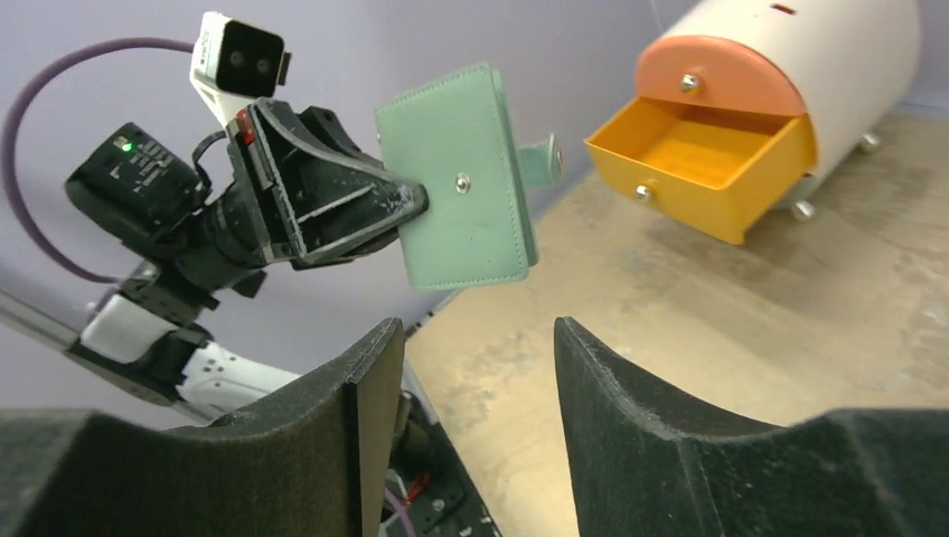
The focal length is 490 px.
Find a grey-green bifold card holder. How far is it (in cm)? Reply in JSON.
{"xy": [445, 137], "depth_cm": 23.9}
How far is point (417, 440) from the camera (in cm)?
62.9
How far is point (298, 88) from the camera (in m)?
0.667
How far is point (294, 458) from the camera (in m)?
0.062
